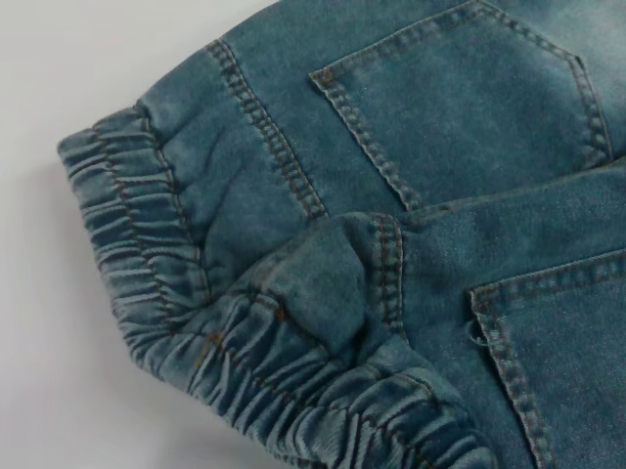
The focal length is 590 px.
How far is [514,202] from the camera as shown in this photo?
313mm

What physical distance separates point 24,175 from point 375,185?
18.4 cm

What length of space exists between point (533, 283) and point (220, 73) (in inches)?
7.85

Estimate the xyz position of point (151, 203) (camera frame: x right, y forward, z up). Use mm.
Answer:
(-78, 302, 17)

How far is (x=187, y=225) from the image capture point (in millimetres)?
301

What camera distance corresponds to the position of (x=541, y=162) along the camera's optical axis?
1.064 ft

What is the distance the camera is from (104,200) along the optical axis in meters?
0.300

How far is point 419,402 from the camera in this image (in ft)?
0.834

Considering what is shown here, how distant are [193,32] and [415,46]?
0.130 m

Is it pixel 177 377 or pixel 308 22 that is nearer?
pixel 177 377

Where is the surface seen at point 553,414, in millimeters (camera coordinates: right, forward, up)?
(114, 278, -82)

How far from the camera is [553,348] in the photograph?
0.291 metres

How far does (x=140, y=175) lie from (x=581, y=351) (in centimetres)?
23.4

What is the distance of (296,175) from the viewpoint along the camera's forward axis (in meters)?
0.315

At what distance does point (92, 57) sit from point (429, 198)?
8.14 inches

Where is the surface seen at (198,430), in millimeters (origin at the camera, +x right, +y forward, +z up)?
(-49, 272, -88)

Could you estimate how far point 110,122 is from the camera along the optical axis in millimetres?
307

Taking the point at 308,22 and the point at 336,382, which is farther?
the point at 308,22

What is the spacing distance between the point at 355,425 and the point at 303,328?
47mm

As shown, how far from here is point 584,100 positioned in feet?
1.110
